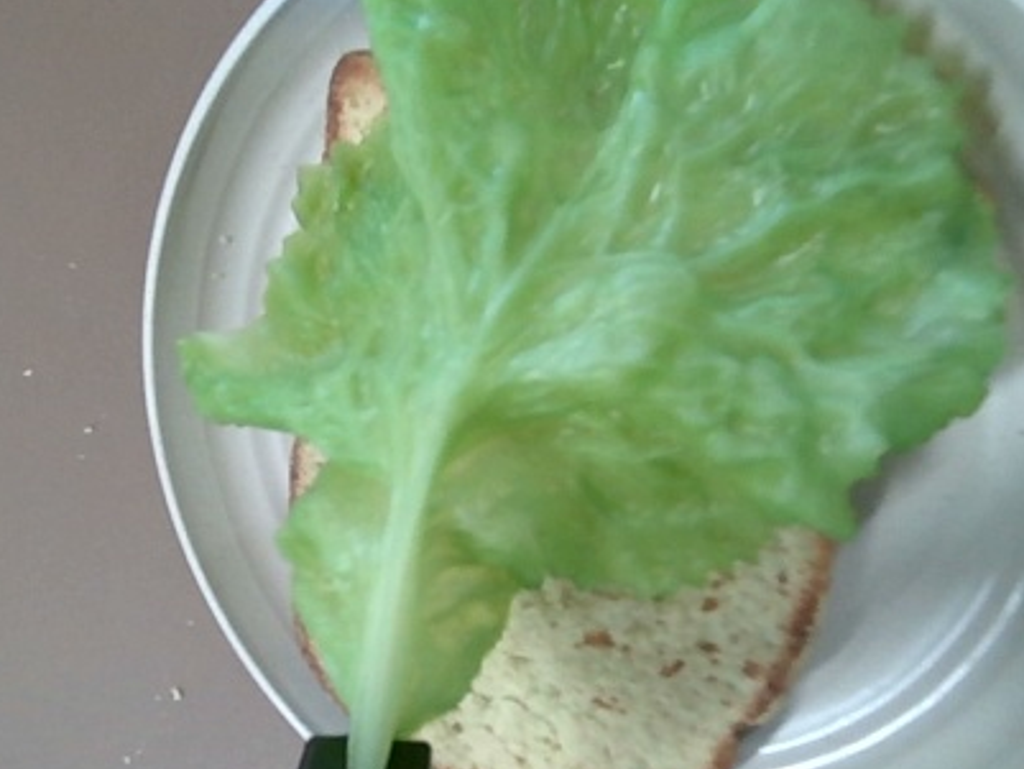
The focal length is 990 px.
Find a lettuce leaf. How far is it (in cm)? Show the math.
Pixel: (649, 264)
Edge pixels: (198, 402), (935, 72)
Size in pixels = √((935 − 198)² + (402 − 72)²) = 808 px
True size ≈ 12.4 cm
Depth = focal length × true size ÷ size in pixels = 990 × 12.4 ÷ 808 = 15.2 cm
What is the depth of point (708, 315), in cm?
14.5
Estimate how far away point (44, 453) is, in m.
0.297
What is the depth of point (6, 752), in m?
0.350
